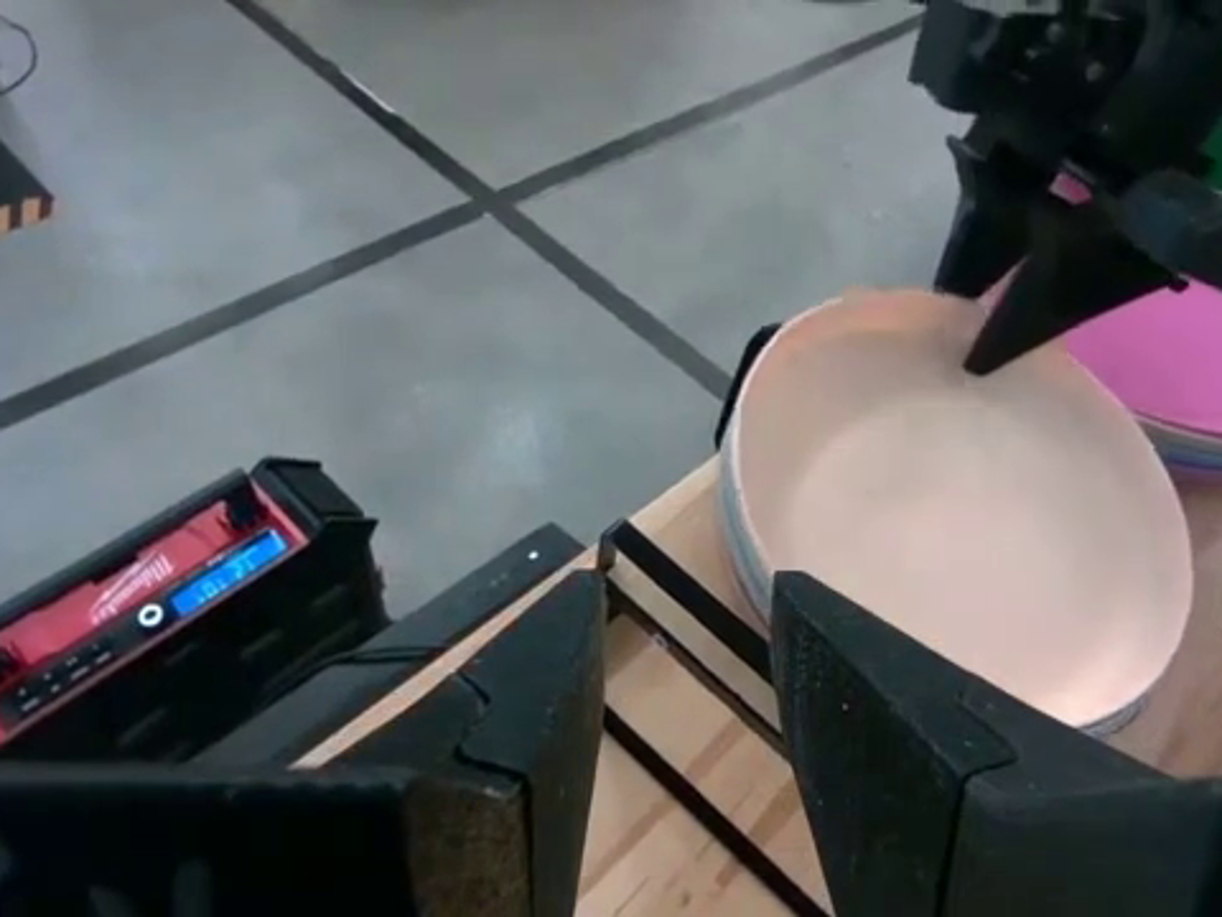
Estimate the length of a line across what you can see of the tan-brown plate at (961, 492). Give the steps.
True size ≈ 18.0 cm
Opposite edges: (746, 379), (1190, 596)
Size in pixels = √((1190 − 746)² + (596 − 379)²) = 494 px
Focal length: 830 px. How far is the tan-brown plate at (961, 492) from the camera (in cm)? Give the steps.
Distance from the camera = focal length × true size / size in pixels = 830 × 18.0 / 494 = 30.2 cm
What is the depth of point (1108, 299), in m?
0.311
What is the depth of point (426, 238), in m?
2.011
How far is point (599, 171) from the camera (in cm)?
228.1
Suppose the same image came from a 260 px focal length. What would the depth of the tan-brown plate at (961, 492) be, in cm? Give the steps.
Distance from the camera = focal length × true size / size in pixels = 260 × 18.0 / 494 = 9.5 cm
